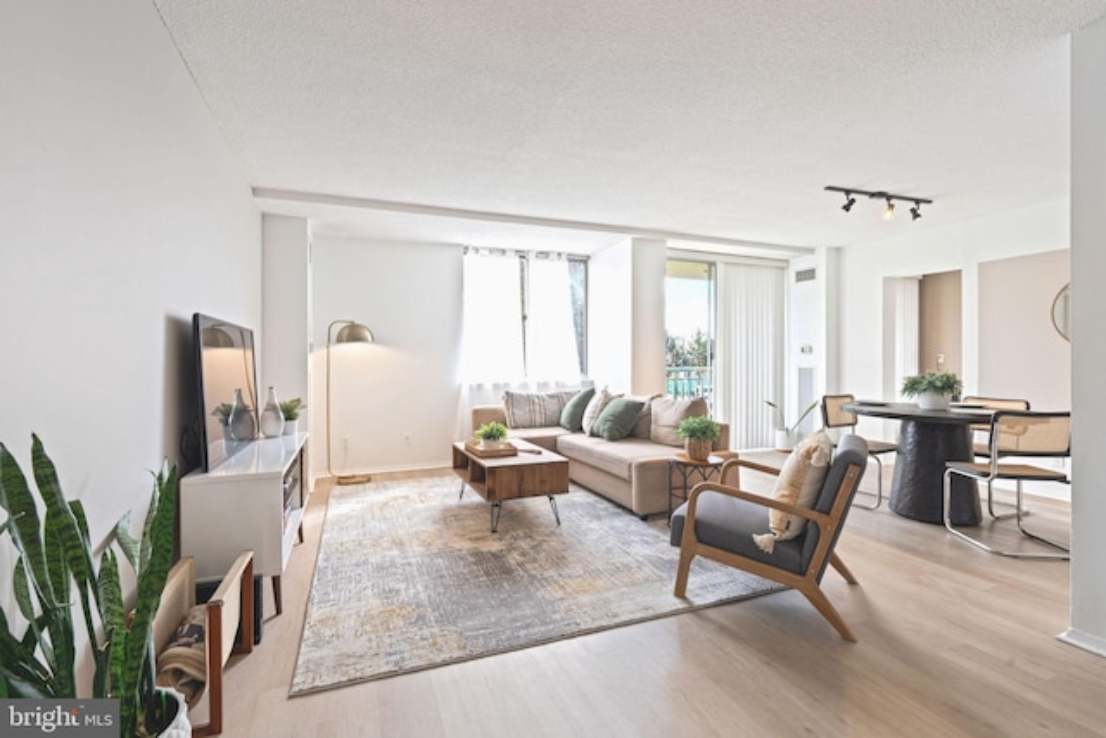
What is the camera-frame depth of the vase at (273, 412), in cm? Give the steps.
Opposite edges: (272, 387), (271, 438)
Real size across the line of sight ≈ 31.2 cm
Size in pixels = √((272 − 271)² + (438 − 387)²) = 51 px
Focal length ≈ 530 px
Depth = focal length × real size / size in pixels = 530 × 31.2 / 51 = 324.2 cm
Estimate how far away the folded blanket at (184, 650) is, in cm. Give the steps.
Opposite edges: (192, 607), (192, 708)
Real size across the line of sight ≈ 32.0 cm
Size in pixels = 708 − 607 = 101 px
Depth = focal length × real size / size in pixels = 530 × 32.0 / 101 = 167.9 cm
